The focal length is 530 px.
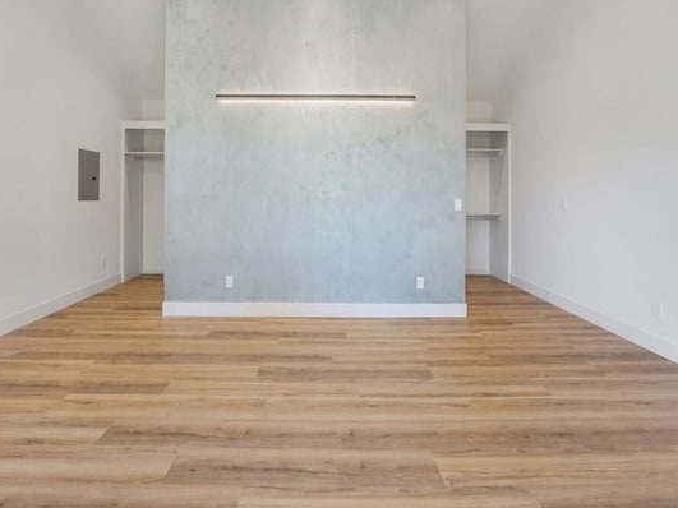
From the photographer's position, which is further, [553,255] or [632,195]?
[553,255]

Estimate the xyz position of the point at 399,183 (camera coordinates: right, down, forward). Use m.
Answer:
(0.62, -0.73, 5.43)

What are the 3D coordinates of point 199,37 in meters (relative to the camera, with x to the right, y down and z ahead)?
(-1.42, -2.20, 5.37)

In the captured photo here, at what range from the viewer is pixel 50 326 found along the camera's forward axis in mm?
4863

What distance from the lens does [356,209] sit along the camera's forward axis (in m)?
5.44

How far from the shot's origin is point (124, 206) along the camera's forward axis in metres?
7.67

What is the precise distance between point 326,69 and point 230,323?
9.02 ft

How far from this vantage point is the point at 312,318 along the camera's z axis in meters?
5.39

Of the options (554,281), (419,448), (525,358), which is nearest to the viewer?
(419,448)

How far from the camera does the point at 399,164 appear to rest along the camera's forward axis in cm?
542

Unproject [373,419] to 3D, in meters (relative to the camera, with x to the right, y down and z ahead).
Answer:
(0.18, 0.87, 2.75)

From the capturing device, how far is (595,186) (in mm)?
5064

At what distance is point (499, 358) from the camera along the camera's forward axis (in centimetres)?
396

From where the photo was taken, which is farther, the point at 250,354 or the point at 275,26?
the point at 275,26

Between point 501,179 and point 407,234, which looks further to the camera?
point 501,179

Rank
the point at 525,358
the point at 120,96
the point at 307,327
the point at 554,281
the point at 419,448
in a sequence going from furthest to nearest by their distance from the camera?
the point at 120,96 > the point at 554,281 > the point at 307,327 > the point at 525,358 > the point at 419,448

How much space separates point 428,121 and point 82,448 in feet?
14.2

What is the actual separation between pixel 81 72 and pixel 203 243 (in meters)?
2.54

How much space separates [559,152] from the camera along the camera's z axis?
593cm

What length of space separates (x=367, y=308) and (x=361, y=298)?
118 millimetres

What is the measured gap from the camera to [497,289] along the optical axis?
7271mm

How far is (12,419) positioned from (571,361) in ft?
11.7

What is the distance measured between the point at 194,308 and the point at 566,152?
4302 millimetres
